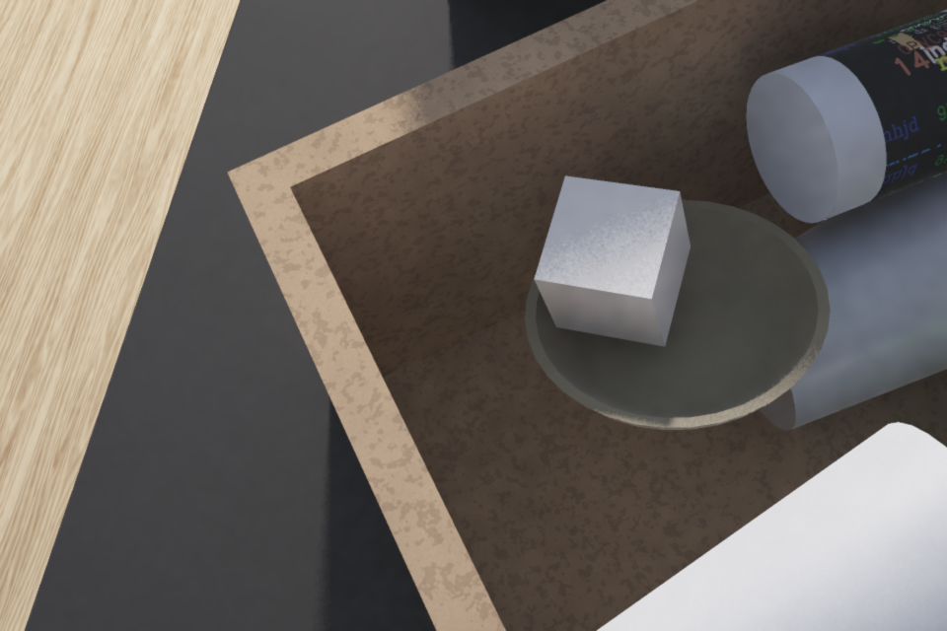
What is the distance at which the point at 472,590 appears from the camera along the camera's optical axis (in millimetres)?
261

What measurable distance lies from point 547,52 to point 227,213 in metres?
0.181

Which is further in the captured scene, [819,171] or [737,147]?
[737,147]

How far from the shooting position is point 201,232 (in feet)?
1.518

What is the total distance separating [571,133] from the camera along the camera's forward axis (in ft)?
1.161

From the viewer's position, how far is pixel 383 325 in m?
0.393

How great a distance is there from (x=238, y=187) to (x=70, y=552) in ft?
0.523

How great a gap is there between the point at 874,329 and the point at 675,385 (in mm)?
61

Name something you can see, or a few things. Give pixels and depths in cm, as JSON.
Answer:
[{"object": "cube", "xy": [615, 259], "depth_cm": 31.3}]

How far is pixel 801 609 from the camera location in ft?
0.813

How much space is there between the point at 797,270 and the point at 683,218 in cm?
3.7

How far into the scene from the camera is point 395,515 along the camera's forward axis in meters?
0.271

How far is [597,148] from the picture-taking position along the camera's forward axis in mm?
366

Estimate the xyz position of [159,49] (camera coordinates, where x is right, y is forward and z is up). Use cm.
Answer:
(-34.1, 132.7, 28.8)

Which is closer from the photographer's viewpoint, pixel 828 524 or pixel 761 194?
pixel 828 524

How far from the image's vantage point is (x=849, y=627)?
243mm

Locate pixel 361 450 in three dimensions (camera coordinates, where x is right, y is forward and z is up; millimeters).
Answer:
(-26, 280, -31)

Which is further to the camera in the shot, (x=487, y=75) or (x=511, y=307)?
(x=511, y=307)
